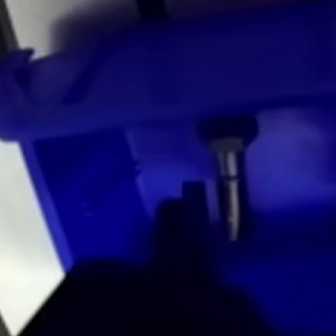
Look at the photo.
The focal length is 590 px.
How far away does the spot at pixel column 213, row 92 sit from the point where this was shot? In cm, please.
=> I'd say 11.2 cm.
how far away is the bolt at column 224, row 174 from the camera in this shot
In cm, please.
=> Close to 18.8 cm.
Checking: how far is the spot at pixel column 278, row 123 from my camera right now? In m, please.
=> Its depth is about 0.189 m.
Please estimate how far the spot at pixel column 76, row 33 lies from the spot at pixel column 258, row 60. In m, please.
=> Approximately 0.076 m.
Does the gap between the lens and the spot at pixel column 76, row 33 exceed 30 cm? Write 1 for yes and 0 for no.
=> 0
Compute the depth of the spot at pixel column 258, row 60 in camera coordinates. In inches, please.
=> Somewhere near 5.0 in.
